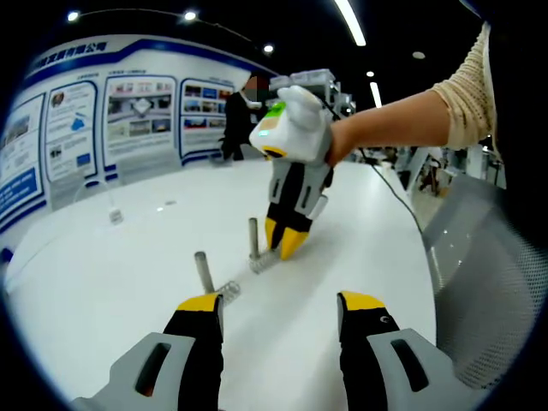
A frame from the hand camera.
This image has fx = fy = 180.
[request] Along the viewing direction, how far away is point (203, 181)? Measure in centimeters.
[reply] 70.4 cm
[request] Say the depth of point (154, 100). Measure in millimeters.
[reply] 1459 mm
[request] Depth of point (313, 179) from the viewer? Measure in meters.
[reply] 0.205 m
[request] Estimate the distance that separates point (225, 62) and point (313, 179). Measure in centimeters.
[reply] 299.1 cm
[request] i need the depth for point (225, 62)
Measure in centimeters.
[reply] 202.3 cm
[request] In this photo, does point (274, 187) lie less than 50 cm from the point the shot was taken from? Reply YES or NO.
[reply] YES
